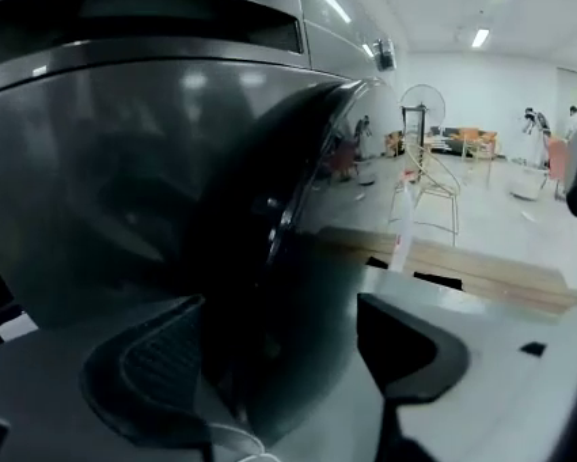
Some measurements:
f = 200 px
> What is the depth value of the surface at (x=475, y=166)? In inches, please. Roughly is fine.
Roughly 127 inches.
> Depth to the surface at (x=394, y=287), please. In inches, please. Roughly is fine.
It's 34 inches away.
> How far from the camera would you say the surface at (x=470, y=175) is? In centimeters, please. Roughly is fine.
Looks like 282 centimeters.
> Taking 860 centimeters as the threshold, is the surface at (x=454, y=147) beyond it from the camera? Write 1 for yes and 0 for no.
0
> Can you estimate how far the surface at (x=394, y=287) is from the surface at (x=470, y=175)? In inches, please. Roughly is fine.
Estimated: 140 inches.
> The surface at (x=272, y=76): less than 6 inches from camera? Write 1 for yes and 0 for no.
1
